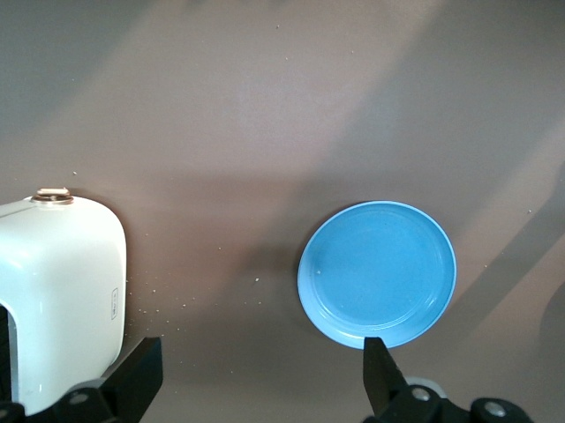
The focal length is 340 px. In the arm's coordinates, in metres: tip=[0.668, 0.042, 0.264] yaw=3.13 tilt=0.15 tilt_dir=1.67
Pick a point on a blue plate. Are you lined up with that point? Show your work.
Blue plate: at (377, 270)
Spot straight below the gripper: (273, 213)
Offset right in the image: about 0.133 m
Offset up in the image: about -0.079 m
Image right, in the arm's axes = (cos(yaw), sin(yaw)) = (cos(3.13), sin(3.13)) = (-1.000, 0.012)
Image up, in the arm's axes = (-sin(yaw), cos(yaw)) = (-0.012, -1.000)
Move = offset right * image right + offset up * image up = 0.133 * (-1.000, 0.012) + (-0.079) * (-0.012, -1.000) = (-0.132, 0.081) m
Goal = tip + move = (0.668, 0.042) + (-0.132, 0.081) = (0.536, 0.123) m
Distance to move = sqrt((-0.132)^2 + 0.081^2) = 0.155 m
Lined up (within 0.02 m)? 0.155 >= 0.02, so no
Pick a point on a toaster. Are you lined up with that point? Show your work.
Toaster: at (62, 240)
Spot straight below the gripper: (273, 213)
Offset right in the image: about -0.190 m
Offset up in the image: about 0.009 m (measured parallel to the ground, though from here the point appears below the landing spot)
Image right, in the arm's axes = (cos(yaw), sin(yaw)) = (cos(3.13), sin(3.13)) = (-1.000, 0.012)
Image up, in the arm's axes = (-sin(yaw), cos(yaw)) = (-0.012, -1.000)
Move = offset right * image right + offset up * image up = -0.190 * (-1.000, 0.012) + 0.009 * (-0.012, -1.000) = (0.190, -0.011) m
Goal = tip + move = (0.668, 0.042) + (0.190, -0.011) = (0.858, 0.031) m
Distance to move = sqrt(0.190^2 + (-0.011)^2) = 0.190 m
Lined up (within 0.02 m)? 0.190 >= 0.02, so no
